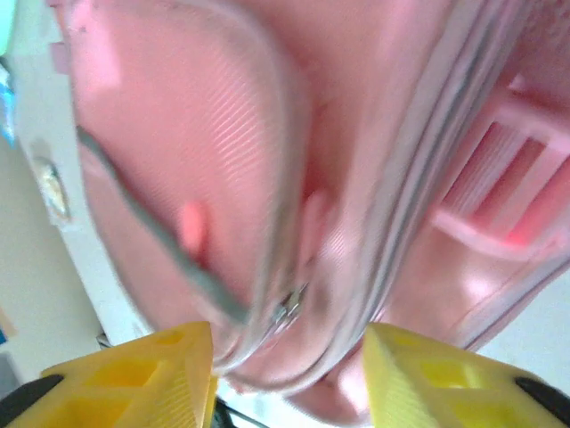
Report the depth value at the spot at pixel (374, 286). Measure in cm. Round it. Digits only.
12

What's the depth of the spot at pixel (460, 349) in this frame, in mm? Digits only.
74

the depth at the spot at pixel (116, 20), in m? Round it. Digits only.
0.17

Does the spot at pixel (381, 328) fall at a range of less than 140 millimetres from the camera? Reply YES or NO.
YES

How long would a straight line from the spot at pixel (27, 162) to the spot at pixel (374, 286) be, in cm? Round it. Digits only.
73

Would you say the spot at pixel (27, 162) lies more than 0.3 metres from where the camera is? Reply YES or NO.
YES

